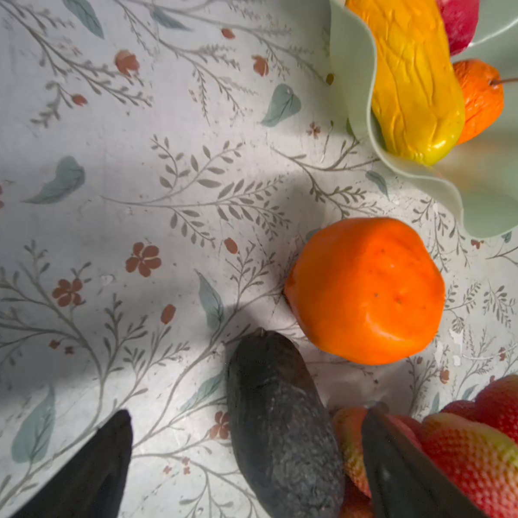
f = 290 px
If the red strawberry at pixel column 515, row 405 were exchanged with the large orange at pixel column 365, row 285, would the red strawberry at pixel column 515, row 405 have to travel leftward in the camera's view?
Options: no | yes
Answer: yes
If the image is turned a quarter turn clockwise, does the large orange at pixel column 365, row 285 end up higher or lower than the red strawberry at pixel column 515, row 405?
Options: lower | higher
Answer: higher
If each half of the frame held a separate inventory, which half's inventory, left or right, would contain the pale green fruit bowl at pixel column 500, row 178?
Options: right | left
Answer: right
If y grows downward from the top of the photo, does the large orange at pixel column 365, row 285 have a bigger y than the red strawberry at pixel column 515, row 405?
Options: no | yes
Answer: no
